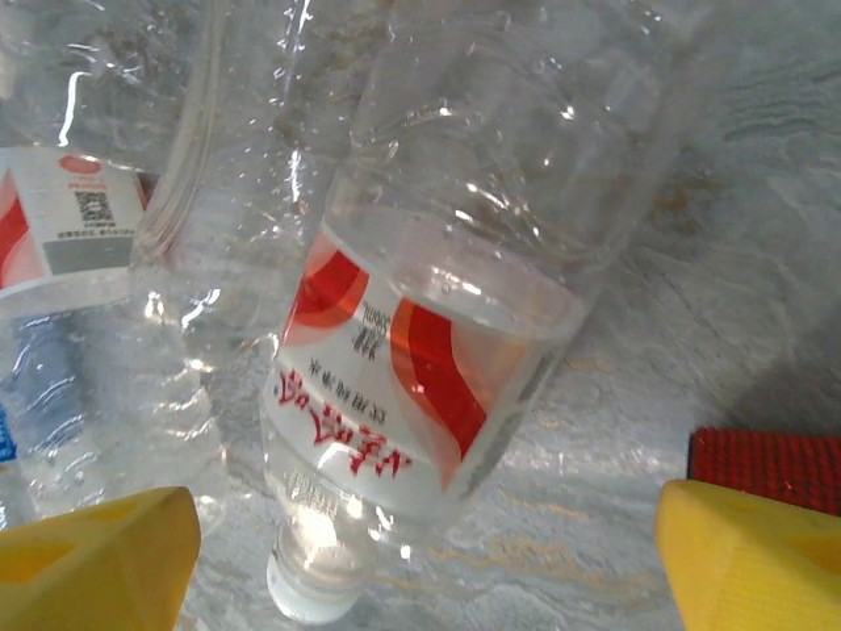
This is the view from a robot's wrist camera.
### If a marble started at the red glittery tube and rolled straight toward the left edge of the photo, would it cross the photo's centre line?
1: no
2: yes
2

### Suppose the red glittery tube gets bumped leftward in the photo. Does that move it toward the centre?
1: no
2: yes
2

